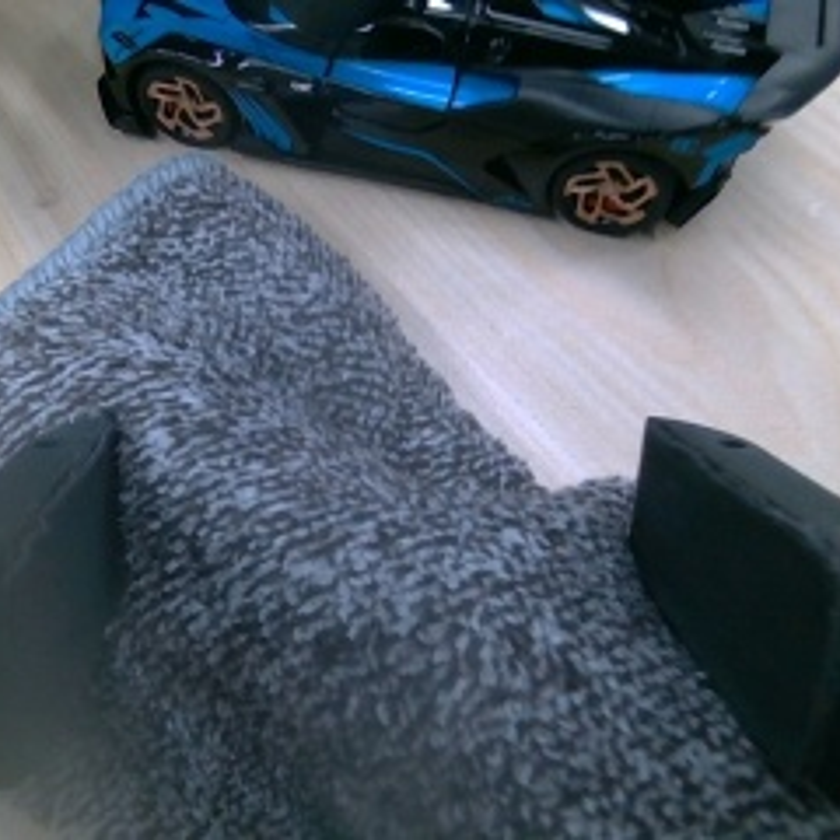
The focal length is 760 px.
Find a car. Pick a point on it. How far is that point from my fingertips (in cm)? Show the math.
Where the fingertips would meet: pixel (370, 463), depth ≈ 11.2 cm
Car: pixel (575, 110), depth ≈ 13.6 cm
Forward = object depth - fingertip depth = 13.6 - 11.2 = 2.4 cm
Right of the fingertips ≈ 3.9 cm
Down from the fingertips ≈ -6.2 cm
Straight-line distance = √(forward² + right² + down²) = √(2.4² + 3.9² + (-6.2)²) = 7.7 cm
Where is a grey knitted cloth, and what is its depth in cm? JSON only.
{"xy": [400, 673], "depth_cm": 7.9}
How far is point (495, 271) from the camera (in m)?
0.15
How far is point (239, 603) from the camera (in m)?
0.09
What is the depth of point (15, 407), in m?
0.10
